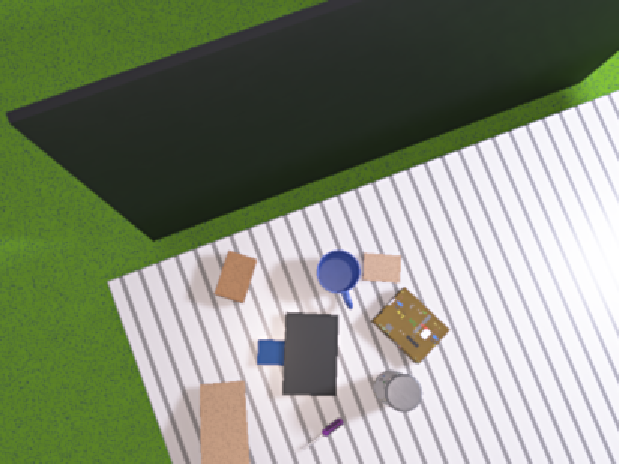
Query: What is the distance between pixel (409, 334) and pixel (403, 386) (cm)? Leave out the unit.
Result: 13.0
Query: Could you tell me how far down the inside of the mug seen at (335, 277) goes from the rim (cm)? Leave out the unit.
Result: 6.3
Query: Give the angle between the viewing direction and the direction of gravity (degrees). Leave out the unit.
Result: 11
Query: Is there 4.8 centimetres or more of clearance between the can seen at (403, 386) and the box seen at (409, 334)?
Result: No
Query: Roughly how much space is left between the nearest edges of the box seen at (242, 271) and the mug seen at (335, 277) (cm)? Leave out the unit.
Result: 11.4
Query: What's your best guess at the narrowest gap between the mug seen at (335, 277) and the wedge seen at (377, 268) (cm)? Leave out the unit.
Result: 1.8
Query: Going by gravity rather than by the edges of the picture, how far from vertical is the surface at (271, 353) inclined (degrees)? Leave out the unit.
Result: 90
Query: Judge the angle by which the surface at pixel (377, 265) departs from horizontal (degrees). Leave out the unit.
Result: 9
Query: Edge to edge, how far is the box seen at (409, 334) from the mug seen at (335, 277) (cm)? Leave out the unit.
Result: 4.5
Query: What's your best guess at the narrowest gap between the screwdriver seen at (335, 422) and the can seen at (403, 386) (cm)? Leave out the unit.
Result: 7.8
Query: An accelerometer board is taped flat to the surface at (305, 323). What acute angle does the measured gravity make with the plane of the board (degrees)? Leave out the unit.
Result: 81
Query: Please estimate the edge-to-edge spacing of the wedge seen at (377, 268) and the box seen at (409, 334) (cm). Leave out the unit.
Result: 1.0
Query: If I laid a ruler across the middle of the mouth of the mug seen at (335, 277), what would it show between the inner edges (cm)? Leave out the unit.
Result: 7.8
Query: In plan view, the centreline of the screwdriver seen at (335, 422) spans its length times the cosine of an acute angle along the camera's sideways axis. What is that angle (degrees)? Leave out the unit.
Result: 36
